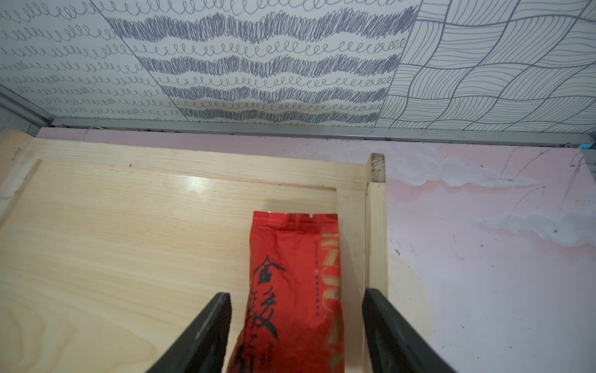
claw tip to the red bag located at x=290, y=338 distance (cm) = 1.6
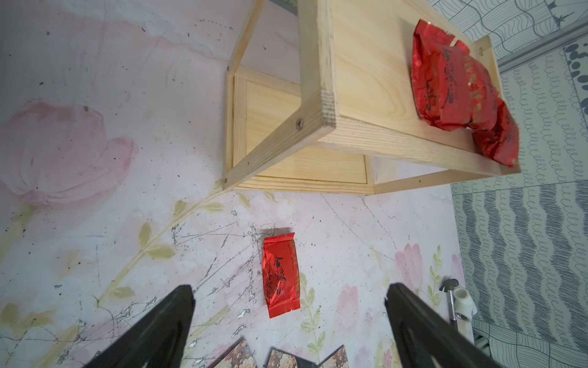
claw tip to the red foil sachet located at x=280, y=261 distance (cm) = 21.6
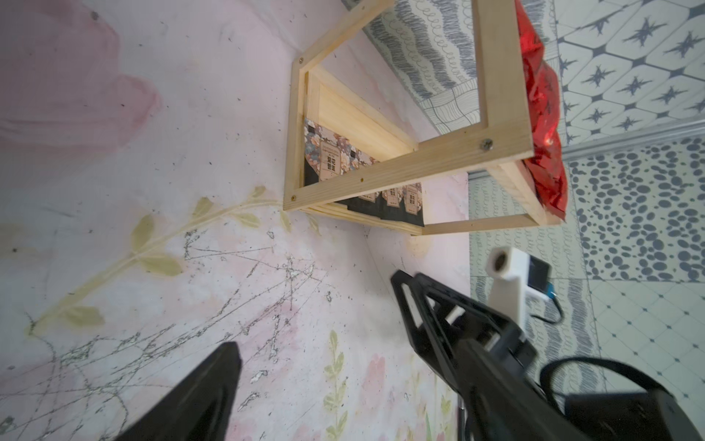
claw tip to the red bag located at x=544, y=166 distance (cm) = 24.3
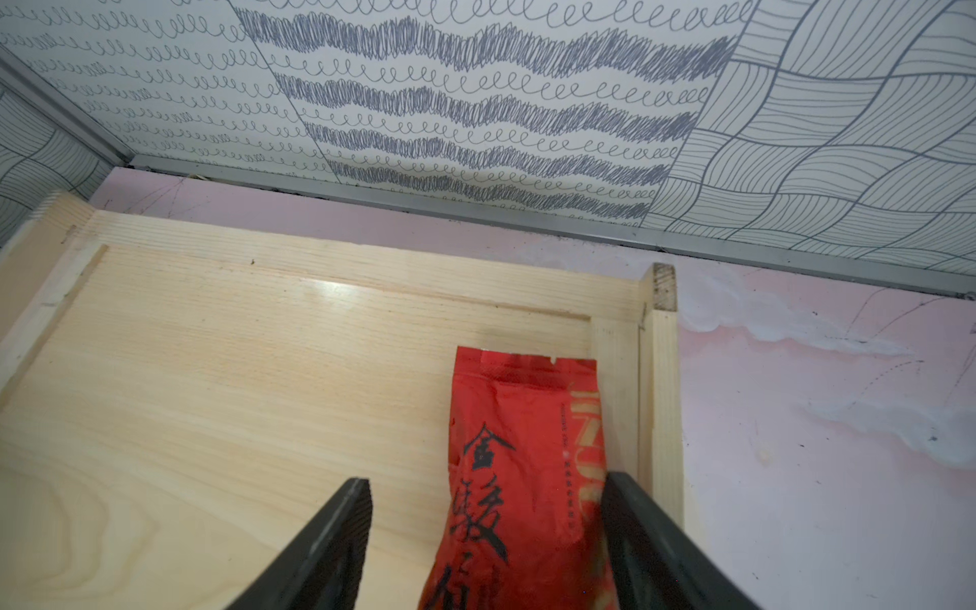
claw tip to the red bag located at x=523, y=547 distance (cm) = 1.5
